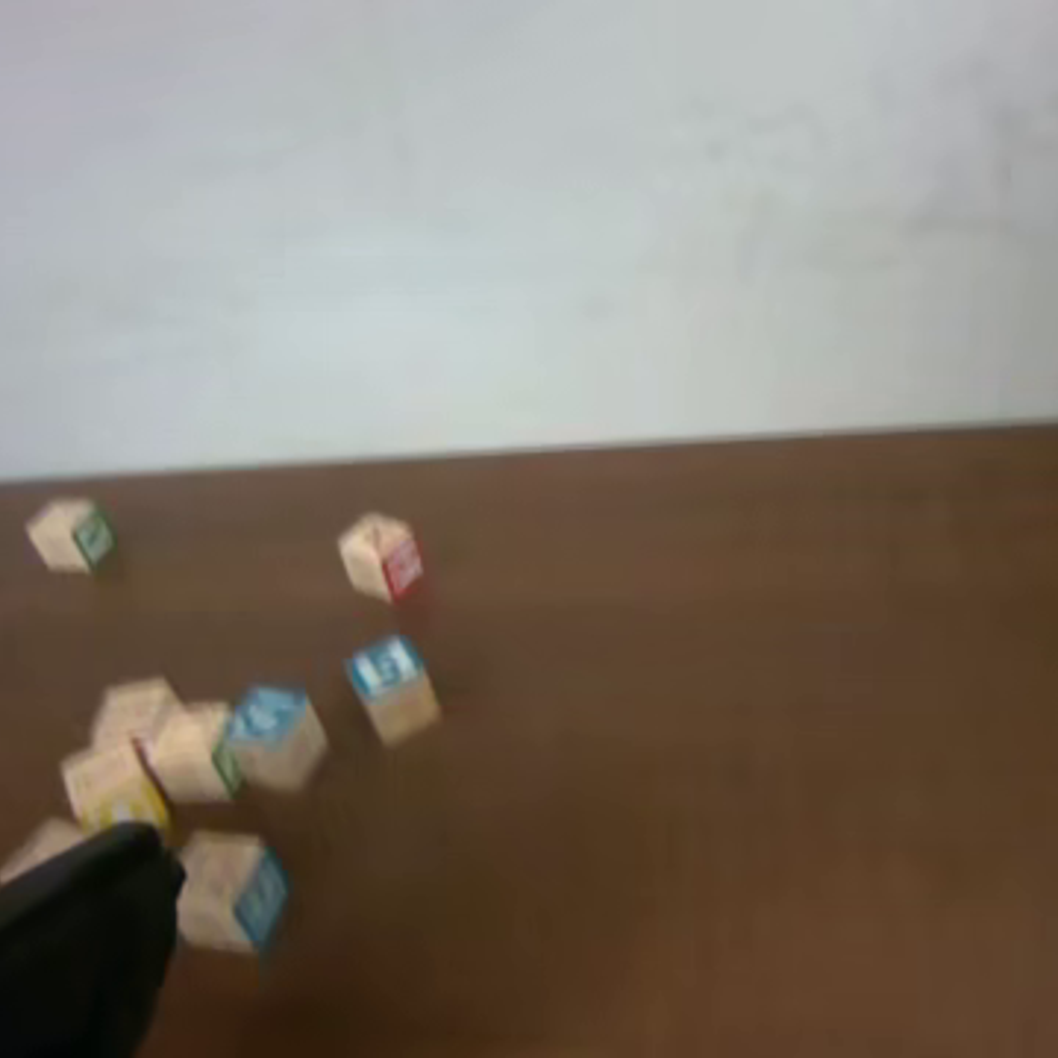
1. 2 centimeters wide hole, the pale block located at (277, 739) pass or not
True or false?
false
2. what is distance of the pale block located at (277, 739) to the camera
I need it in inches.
Roughly 16.5 inches.
